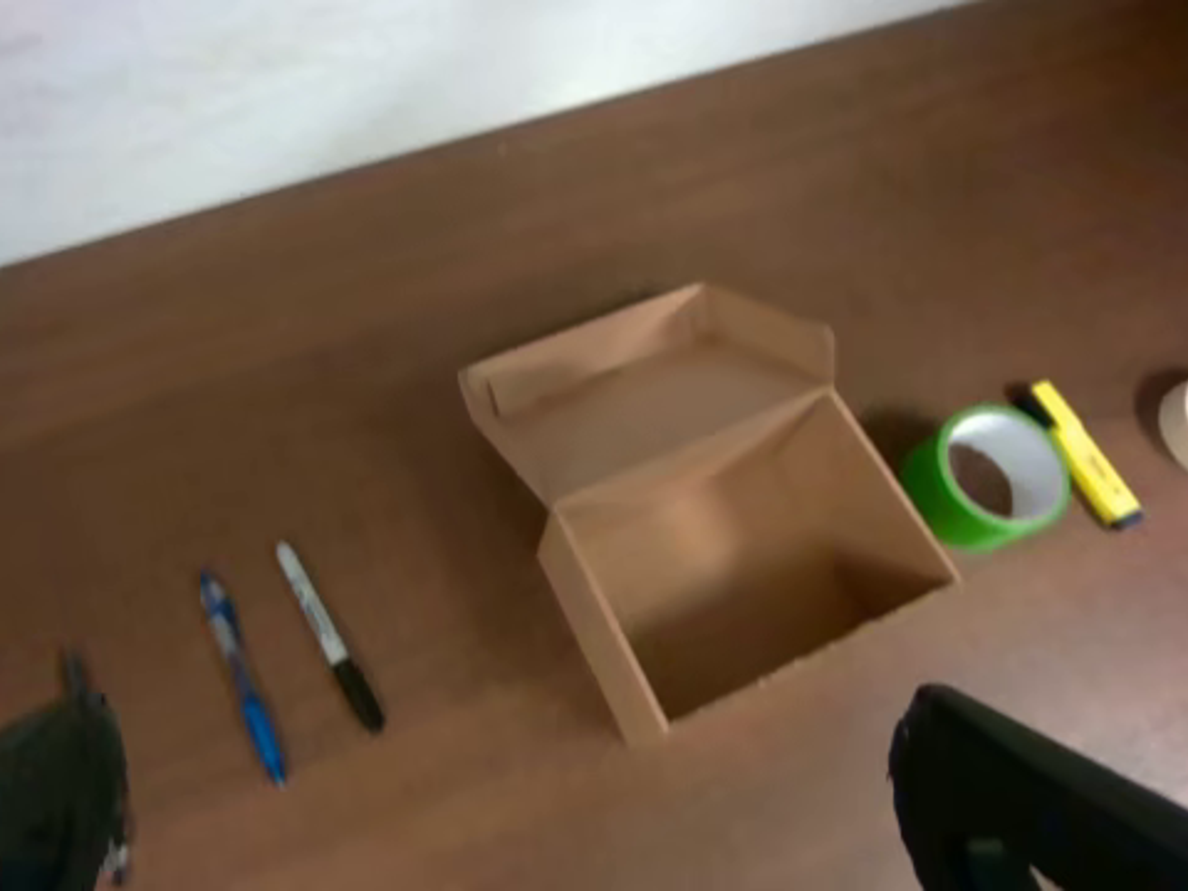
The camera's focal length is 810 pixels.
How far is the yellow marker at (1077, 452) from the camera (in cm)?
55.4
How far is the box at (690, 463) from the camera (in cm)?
54.5
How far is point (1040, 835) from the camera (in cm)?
7.1
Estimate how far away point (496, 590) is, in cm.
53.1
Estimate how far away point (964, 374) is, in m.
0.616
